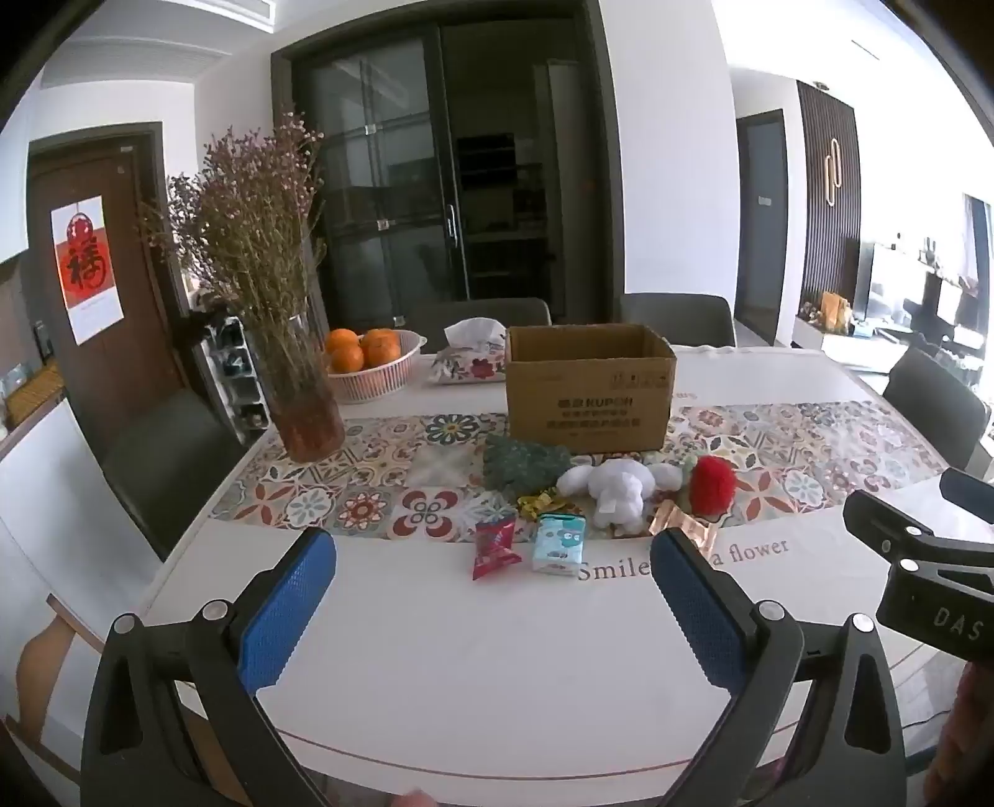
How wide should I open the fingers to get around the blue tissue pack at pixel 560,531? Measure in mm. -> About 50 mm across.
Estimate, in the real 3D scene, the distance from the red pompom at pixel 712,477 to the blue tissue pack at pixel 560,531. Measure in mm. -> It's about 197 mm.
